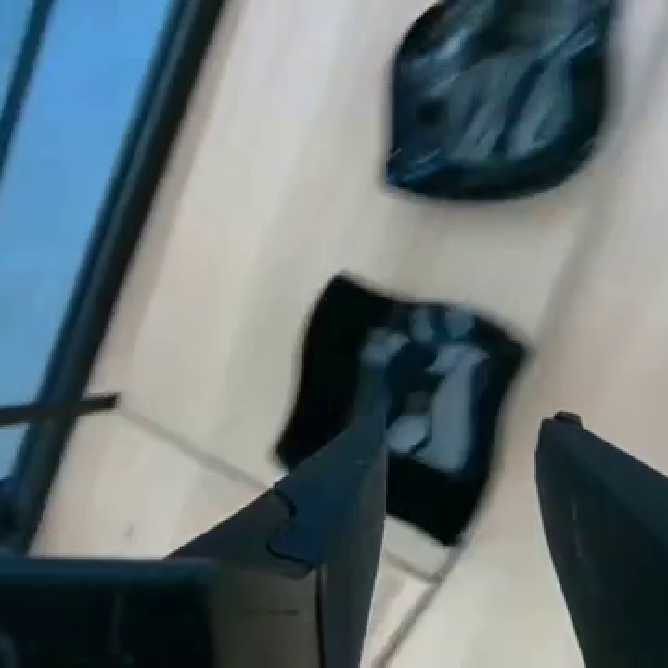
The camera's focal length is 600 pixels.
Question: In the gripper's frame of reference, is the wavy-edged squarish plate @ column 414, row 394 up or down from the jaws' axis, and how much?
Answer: 63 mm down

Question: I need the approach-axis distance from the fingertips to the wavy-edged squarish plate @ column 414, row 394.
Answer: 157 mm

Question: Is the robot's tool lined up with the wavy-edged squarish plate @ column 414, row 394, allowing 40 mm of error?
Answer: no

